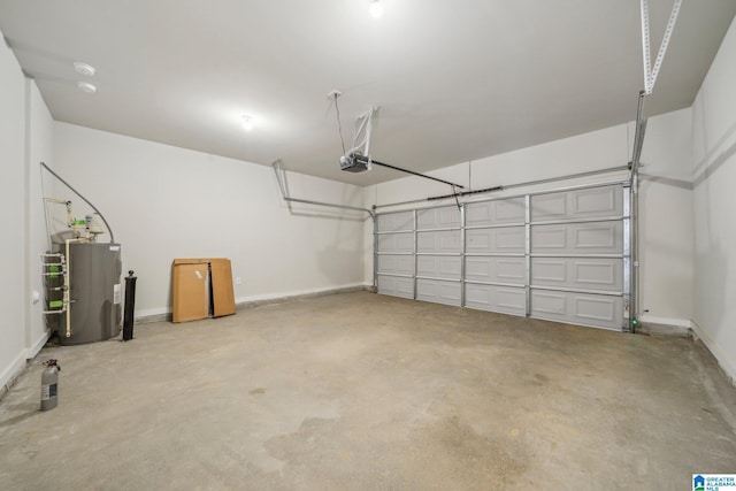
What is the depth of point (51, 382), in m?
1.85
